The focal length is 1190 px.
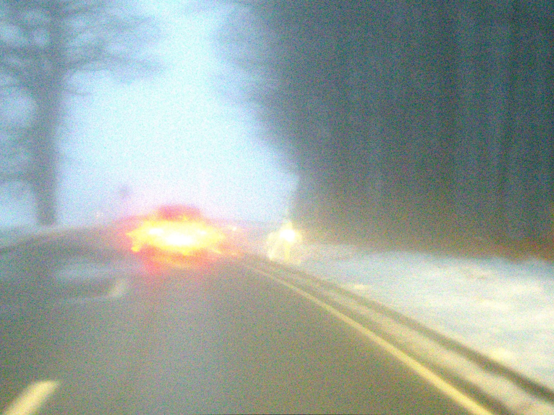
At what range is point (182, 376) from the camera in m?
10.1

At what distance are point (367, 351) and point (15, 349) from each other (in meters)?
3.50

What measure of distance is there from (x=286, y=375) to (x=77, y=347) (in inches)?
97.8

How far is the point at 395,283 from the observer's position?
71.5 ft

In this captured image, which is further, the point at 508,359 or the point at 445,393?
the point at 508,359

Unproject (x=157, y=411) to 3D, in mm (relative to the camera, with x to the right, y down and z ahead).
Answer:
(-865, 1466, 8565)

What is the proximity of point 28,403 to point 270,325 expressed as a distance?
239 inches

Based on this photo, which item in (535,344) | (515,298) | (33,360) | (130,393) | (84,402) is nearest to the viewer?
(84,402)

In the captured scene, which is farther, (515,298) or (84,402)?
(515,298)

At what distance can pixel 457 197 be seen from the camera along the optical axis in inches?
1695

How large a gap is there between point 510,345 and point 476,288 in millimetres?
6430

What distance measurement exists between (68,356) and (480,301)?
7654mm

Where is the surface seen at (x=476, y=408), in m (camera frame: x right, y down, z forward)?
(1.48, 1.48, 8.78)

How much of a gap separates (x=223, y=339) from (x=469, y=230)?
21158mm

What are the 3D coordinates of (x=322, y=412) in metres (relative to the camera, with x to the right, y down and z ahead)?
(0.33, 1.47, 8.55)

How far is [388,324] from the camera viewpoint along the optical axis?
15368 mm

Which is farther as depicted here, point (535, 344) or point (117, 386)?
point (535, 344)

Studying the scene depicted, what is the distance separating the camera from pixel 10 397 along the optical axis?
8.75 metres

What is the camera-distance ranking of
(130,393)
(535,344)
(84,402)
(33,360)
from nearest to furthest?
(84,402) → (130,393) → (33,360) → (535,344)

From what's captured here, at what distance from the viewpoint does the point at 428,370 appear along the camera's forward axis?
35.5ft

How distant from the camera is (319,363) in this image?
11.3 metres

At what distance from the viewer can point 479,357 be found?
11549 millimetres

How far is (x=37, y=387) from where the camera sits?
31.2ft
